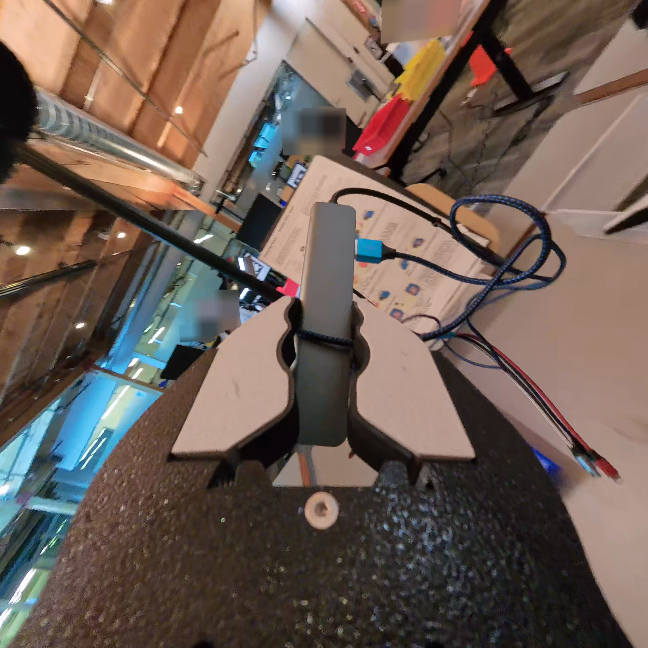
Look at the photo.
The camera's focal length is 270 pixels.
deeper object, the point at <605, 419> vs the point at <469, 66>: The point at <469, 66>
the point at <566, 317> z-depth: 48 centimeters
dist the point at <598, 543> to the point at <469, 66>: 462 centimeters
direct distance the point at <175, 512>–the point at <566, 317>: 62 centimeters
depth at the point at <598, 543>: 33 centimeters
